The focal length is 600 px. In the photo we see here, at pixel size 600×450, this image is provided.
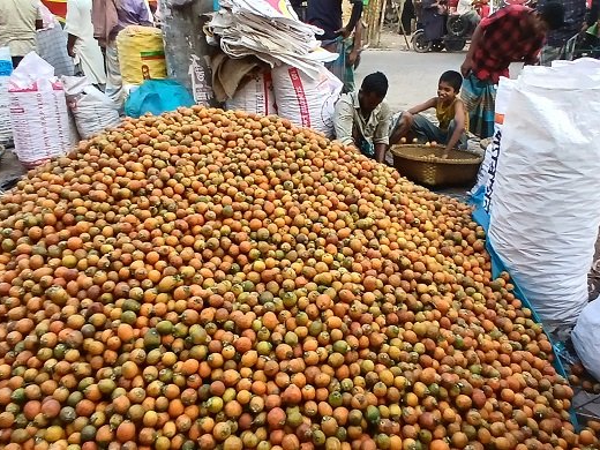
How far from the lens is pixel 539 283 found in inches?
112

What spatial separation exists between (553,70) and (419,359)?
148cm

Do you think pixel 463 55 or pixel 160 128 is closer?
pixel 160 128

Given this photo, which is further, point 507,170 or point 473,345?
point 507,170

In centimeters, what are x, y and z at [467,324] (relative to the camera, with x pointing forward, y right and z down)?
(244, 66, 40)

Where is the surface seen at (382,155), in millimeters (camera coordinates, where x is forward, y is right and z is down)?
(5082, 684, -583)

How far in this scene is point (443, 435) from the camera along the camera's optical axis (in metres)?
2.00

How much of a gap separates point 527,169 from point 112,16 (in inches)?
210

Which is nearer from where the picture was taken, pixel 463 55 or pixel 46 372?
pixel 46 372

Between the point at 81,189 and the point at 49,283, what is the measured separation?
1.77ft

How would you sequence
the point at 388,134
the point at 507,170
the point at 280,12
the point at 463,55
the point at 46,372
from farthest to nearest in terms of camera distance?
1. the point at 463,55
2. the point at 388,134
3. the point at 280,12
4. the point at 507,170
5. the point at 46,372

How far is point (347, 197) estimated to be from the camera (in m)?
2.81

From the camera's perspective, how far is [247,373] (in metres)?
1.93

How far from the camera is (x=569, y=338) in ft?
9.39

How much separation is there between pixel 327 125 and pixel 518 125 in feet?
7.21

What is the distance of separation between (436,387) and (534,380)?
0.47 metres

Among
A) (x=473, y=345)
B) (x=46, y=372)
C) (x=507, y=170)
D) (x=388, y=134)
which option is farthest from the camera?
(x=388, y=134)

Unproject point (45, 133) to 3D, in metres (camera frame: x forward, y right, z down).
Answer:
(4.97, -2.16, -0.78)

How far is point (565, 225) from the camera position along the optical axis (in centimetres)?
270

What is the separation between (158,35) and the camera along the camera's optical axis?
500 centimetres

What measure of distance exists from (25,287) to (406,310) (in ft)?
4.61

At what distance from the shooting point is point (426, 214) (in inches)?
122

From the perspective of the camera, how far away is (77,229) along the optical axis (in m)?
2.33
